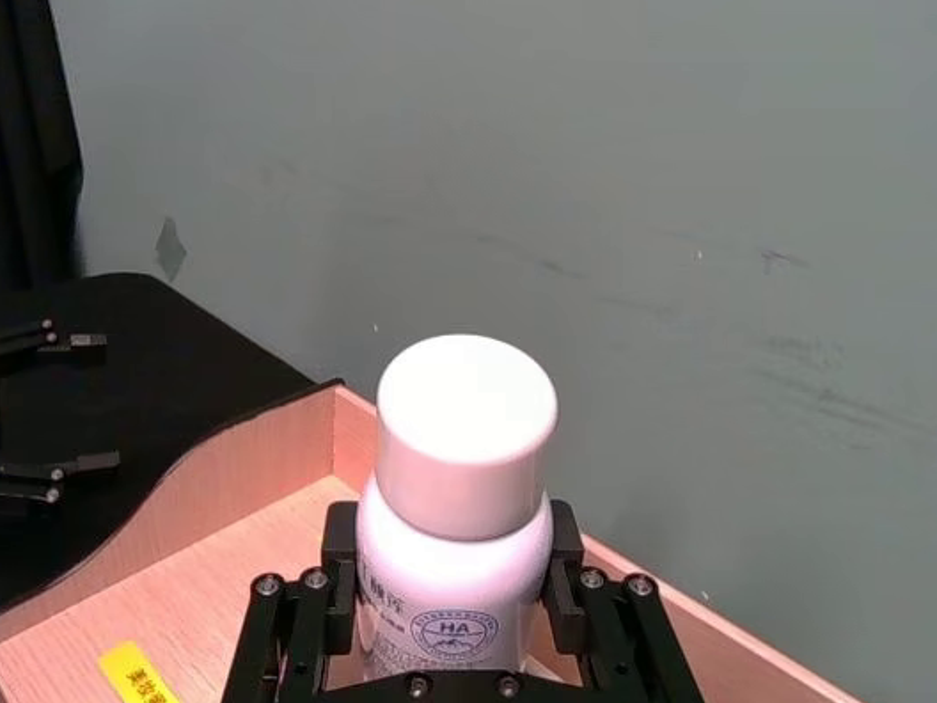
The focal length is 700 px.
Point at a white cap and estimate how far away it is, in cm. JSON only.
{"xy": [458, 432], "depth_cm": 12.0}
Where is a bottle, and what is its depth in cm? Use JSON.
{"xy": [453, 510], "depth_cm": 12.4}
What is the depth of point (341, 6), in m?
0.496
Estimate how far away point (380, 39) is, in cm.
47.8
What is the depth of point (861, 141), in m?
0.297
